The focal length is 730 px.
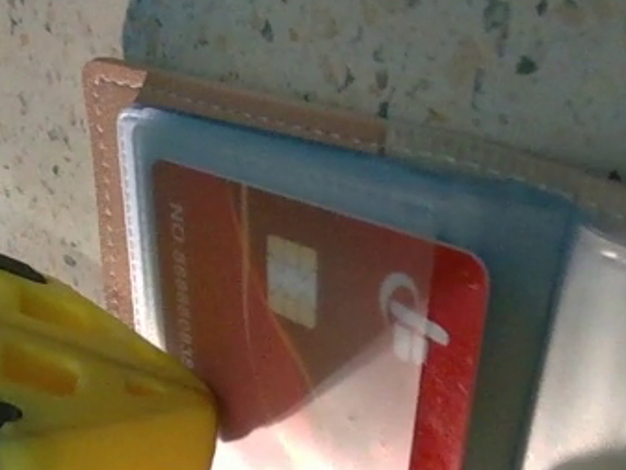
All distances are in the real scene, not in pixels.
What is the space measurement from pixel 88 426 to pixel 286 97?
50mm

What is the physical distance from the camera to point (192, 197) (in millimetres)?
106

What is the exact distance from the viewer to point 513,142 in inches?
3.20

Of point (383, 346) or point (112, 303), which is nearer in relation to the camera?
point (383, 346)

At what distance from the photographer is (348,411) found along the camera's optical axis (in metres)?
0.09

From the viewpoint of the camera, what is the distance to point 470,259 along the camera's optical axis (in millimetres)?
78

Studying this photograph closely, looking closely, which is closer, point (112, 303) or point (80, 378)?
point (80, 378)

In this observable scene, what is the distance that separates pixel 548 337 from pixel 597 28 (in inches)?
1.21

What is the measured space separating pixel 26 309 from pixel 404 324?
6.0 centimetres

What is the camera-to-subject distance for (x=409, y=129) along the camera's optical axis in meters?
0.09

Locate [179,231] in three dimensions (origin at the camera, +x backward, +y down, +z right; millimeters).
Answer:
(-110, 0, -20)

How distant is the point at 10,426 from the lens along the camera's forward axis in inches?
3.01

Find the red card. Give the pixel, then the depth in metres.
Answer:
(322, 316), 0.093 metres

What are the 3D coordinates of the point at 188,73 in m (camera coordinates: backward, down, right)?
(-0.113, -0.024, -0.019)

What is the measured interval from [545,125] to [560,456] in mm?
36

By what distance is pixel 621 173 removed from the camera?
7.5cm

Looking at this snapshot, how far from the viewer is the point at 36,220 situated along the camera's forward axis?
0.16m
